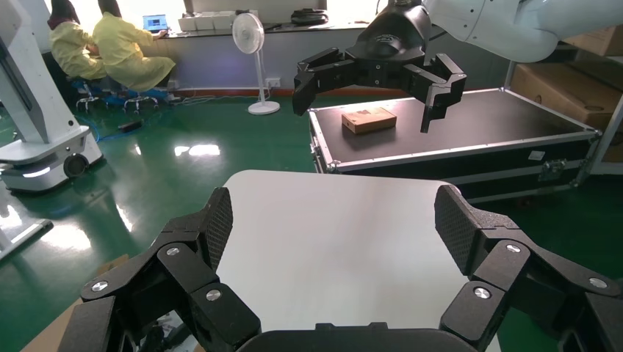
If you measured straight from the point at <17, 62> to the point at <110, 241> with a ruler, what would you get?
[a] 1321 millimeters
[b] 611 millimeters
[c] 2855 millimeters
a

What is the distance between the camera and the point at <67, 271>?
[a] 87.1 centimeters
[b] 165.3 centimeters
b

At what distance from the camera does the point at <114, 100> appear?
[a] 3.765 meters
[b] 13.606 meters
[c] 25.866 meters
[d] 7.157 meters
a

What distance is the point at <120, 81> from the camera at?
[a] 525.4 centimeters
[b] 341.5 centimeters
b

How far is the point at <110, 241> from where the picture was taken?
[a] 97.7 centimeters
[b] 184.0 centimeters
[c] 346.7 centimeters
b

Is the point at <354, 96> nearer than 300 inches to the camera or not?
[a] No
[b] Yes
b

